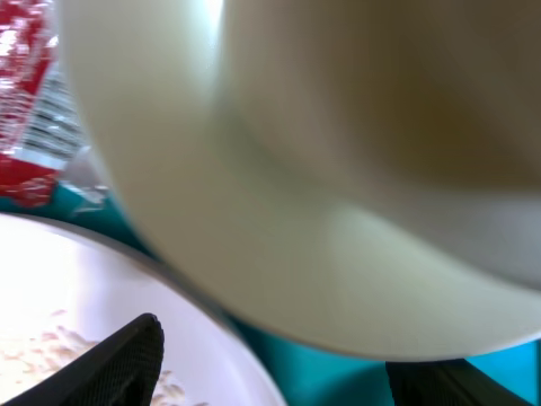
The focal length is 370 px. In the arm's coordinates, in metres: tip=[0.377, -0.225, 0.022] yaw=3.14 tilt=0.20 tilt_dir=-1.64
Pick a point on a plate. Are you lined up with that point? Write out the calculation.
Plate: at (10, 270)
Where the gripper would land: (272, 293)
Gap right in the image ~ -0.081 m
Gap up in the image ~ 0.008 m
Image right, in the arm's axes = (cos(yaw), sin(yaw)) = (cos(3.14), sin(3.14)) = (-1.000, 0.002)
Image up, in the arm's axes = (-sin(yaw), cos(yaw)) = (-0.002, -1.000)
Move = gap right * image right + gap up * image up = -0.081 * (-1.000, 0.002) + 0.008 * (-0.002, -1.000) = (0.081, -0.008) m
Goal = tip + move = (0.377, -0.225) + (0.081, -0.008) = (0.458, -0.233) m
Distance to move = sqrt(0.081**2 + (-0.008)**2) = 0.081 m
Lined up (within 0.02 m)? 0.081 >= 0.02, so no
